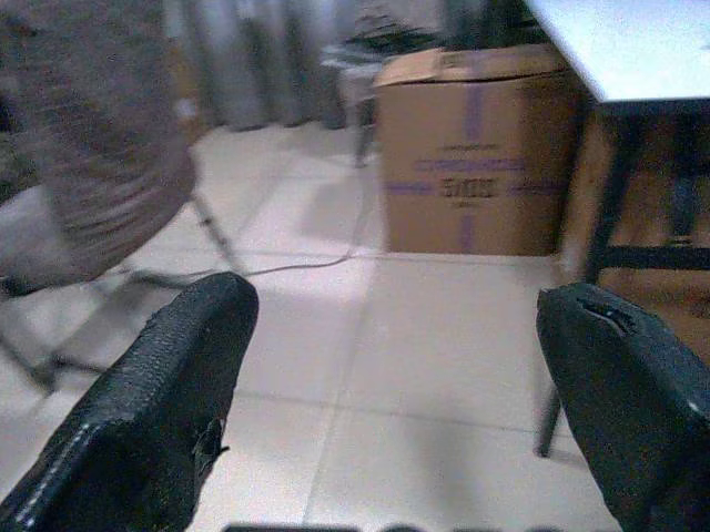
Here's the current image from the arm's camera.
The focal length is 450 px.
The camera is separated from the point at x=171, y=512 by 7 centimetres.
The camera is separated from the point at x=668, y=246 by 61 centimetres.
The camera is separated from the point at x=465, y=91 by 110 centimetres.
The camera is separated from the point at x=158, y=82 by 86 centimetres.
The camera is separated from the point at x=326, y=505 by 83 centimetres.
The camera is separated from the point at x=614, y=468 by 8 centimetres.
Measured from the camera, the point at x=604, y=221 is 59 centimetres away.
